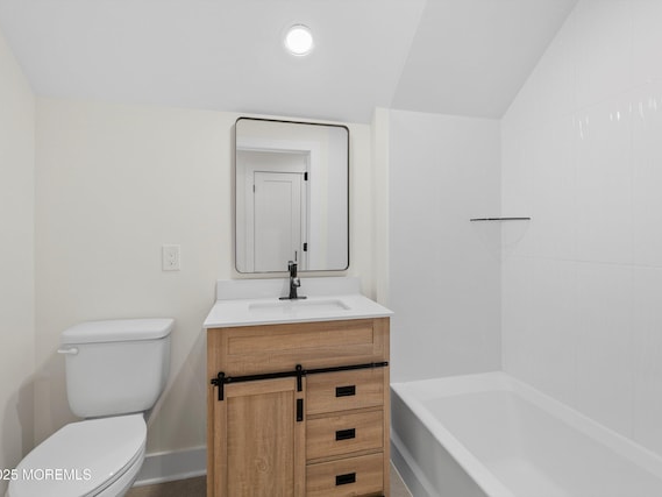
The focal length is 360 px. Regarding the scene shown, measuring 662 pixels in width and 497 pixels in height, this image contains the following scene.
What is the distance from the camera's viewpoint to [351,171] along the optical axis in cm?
201

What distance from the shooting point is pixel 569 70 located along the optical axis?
1634 mm

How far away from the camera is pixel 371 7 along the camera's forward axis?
157 centimetres

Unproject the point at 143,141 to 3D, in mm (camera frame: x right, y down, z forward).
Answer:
(-907, -521, 1789)

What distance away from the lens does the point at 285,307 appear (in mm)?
1766

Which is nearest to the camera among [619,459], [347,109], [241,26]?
[619,459]

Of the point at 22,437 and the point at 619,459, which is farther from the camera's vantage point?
the point at 22,437

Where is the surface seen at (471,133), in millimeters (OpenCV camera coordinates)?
(826, -673, 2056)

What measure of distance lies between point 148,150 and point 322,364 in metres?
1.32

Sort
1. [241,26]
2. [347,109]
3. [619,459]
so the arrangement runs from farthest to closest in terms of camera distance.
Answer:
[347,109]
[241,26]
[619,459]

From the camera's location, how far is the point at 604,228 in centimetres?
147

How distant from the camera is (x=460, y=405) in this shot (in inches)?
73.5

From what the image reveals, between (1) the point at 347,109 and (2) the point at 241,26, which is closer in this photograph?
(2) the point at 241,26

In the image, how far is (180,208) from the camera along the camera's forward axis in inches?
72.1

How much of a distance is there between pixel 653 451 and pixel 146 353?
2.05m

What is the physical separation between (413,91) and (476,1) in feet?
1.52

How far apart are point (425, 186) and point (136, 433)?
1745 mm

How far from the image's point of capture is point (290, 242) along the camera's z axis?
193 cm

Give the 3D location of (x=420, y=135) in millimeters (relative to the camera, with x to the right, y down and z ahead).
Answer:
(508, -636, 1995)

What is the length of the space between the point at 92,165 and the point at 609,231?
233cm

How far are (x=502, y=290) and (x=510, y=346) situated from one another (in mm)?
326

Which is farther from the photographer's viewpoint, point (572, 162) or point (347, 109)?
point (347, 109)

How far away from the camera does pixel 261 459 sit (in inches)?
54.8
